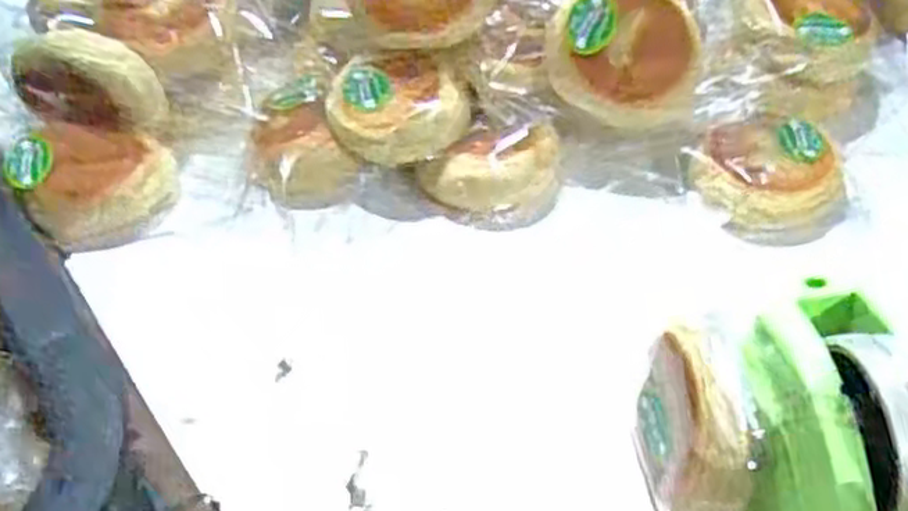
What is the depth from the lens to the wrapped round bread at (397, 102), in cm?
60.8
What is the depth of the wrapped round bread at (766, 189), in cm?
60.6
